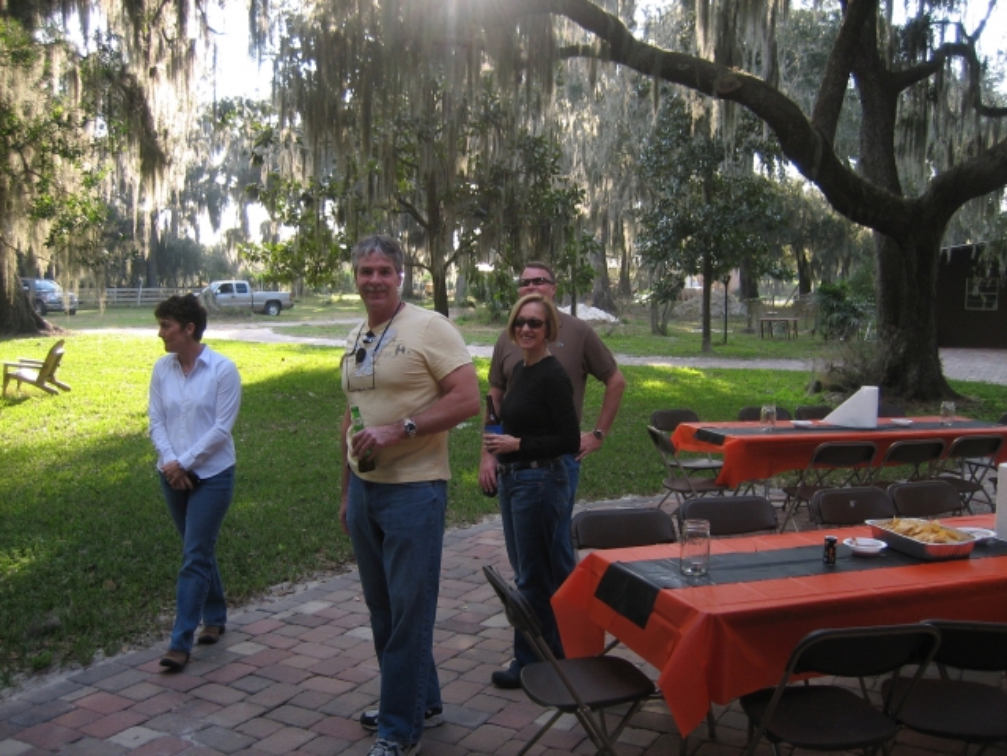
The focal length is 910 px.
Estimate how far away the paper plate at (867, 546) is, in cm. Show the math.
Edge pixels: (843, 544), (887, 546)
Physical size ≈ 17.3 cm
Size in the image = √((887 - 843)² + (546 - 544)²) = 44 px
Distance = focal length × physical size / size in the image = 910 × 17.3 / 44 = 357.8 cm
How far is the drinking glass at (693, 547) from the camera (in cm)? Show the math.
Edge pixels: (697, 518), (694, 577)
Physical size ≈ 20.5 cm
Size in the image = √((697 - 694)² + (577 - 518)²) = 59 px
Distance = focal length × physical size / size in the image = 910 × 20.5 / 59 = 316.2 cm
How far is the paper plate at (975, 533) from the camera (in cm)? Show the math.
Edge pixels: (957, 529), (995, 532)
Physical size ≈ 15.5 cm
Size in the image = √((995 - 957)² + (532 - 529)²) = 38 px
Distance = focal length × physical size / size in the image = 910 × 15.5 / 38 = 371.2 cm
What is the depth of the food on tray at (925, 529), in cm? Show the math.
Edge pixels: (878, 526), (972, 537)
Physical size ≈ 37.2 cm
Size in the image = √((972 - 878)² + (537 - 526)²) = 95 px
Distance = focal length × physical size / size in the image = 910 × 37.2 / 95 = 356.3 cm
